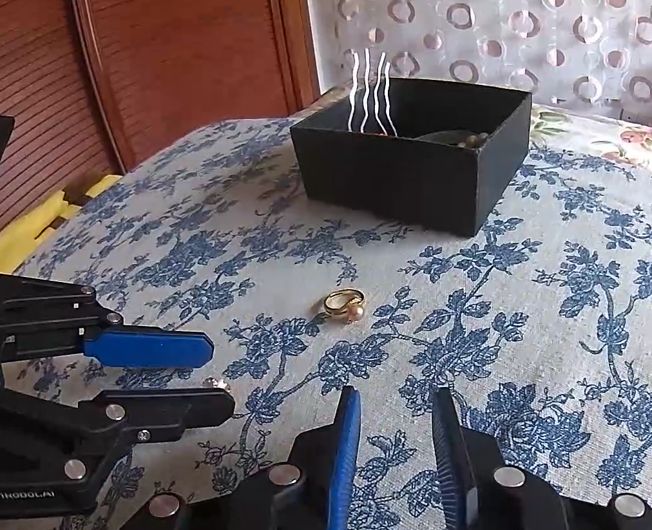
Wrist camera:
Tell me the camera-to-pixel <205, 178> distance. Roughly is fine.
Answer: about 366 millimeters
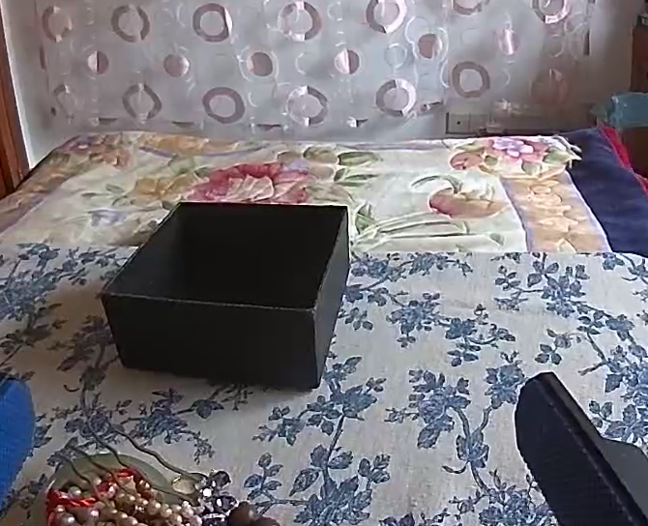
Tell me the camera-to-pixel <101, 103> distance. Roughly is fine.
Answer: about 2218 millimeters
